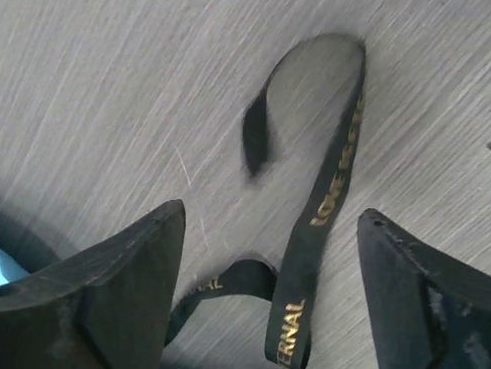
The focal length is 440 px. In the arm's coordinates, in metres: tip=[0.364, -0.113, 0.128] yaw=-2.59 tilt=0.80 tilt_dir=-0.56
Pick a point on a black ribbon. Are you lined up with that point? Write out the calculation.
Black ribbon: pixel (249, 279)
Spot straight below the gripper: (353, 162)
Gap right in the image ≈ -0.068 m
Gap up in the image ≈ -0.085 m
Image right, in the arm's axes = (cos(yaw), sin(yaw)) = (cos(-2.59), sin(-2.59)) = (-0.852, -0.524)
Image up, in the arm's axes = (-sin(yaw), cos(yaw)) = (0.524, -0.852)
Move = gap right × image right + gap up × image up = -0.068 × (-0.852, -0.524) + (-0.085) × (0.524, -0.852) = (0.013, 0.108) m
New position = tip + move = (0.364, -0.113) + (0.013, 0.108) = (0.377, -0.005) m
Length of the move = √(0.013² + 0.108²) = 0.109 m
Lined up (within 0.02 m)? 0.109 ≥ 0.02, so no
